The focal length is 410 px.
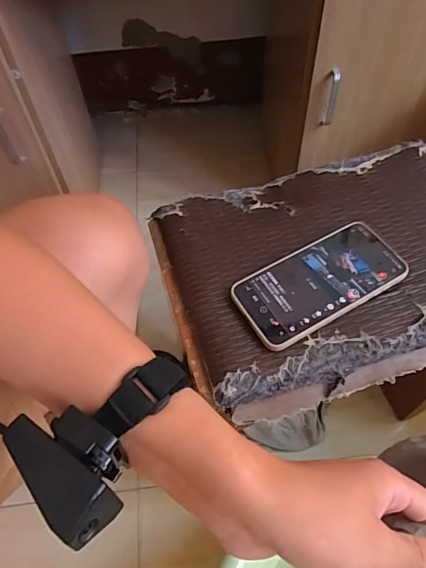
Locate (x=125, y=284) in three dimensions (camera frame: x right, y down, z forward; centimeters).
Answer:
(-7.3, 0.0, 35.0)

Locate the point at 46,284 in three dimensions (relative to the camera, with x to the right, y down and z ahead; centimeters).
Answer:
(-10.0, 0.0, 25.0)

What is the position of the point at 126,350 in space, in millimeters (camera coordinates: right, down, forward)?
(-51, 39, 243)

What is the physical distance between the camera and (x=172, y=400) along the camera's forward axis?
23.2 centimetres

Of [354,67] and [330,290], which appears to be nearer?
[330,290]

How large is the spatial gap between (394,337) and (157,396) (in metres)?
0.247

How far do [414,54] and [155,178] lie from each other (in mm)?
714

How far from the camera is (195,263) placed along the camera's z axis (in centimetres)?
43.5

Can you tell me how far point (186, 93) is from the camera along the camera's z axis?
1.343m

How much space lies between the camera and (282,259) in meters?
0.421

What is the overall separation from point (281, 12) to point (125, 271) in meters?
1.044

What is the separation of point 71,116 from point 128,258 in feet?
3.229

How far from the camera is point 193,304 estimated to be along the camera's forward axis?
1.334 feet

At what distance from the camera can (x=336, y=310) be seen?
1.256 feet

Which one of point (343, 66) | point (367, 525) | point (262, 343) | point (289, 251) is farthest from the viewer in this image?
point (343, 66)

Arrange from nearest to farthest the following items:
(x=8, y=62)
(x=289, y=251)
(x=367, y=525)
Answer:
(x=367, y=525) → (x=289, y=251) → (x=8, y=62)

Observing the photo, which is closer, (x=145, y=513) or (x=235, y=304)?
(x=235, y=304)

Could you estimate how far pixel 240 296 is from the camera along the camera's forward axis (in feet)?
1.307

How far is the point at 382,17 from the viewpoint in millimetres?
654

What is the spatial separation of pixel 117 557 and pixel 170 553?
83mm

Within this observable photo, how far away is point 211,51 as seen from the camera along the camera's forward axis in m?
1.248

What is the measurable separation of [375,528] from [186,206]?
1.177 feet

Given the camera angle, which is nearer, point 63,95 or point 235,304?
point 235,304
